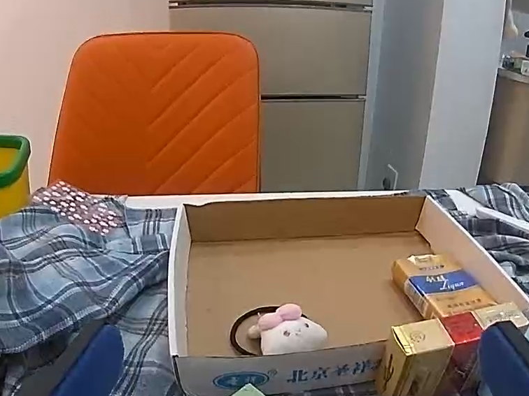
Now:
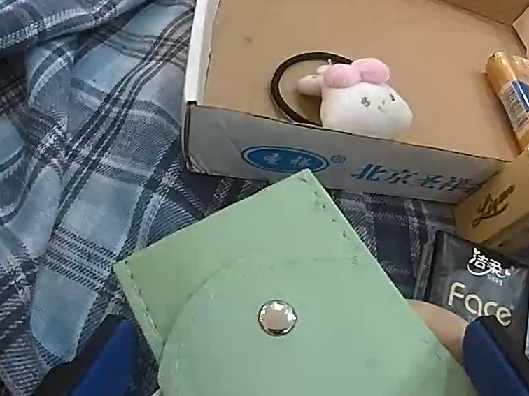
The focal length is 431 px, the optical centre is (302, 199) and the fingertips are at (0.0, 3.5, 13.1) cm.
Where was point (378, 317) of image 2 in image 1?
out of view
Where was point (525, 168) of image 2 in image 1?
[393, 340]
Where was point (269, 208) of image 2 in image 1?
out of view
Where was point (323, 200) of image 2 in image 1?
out of view
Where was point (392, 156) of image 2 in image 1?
[306, 361]
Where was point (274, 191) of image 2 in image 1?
out of view
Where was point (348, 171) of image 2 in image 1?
[283, 379]
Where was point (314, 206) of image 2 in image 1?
out of view
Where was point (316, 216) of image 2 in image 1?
out of view
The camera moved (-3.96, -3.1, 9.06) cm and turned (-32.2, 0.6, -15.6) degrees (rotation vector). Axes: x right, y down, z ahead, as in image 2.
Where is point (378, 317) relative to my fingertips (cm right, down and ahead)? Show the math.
In image 1: out of view, so can't triangulate
Estimated depth ≈ 11.2 cm
Right of the camera ≈ 2.1 cm
Down from the camera ≈ 3.2 cm
Offset = (right, down, depth) - fingertips = (2.1, 3.2, 11.2) - (0.0, 3.5, 13.1) = (2.1, -0.3, -1.9) cm
Is that point where the fingertips would close? maybe
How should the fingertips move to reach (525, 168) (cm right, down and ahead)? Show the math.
In image 1: (393, 340)
Lens distortion: too large to triangulate
Estimated depth ≈ 14.2 cm
Right of the camera ≈ 8.1 cm
Down from the camera ≈ -1.1 cm
Offset = (right, down, depth) - fingertips = (8.1, -1.1, 14.2) - (0.0, 3.5, 13.1) = (8.1, -4.6, 1.1) cm
Is that point where the fingertips would close? no
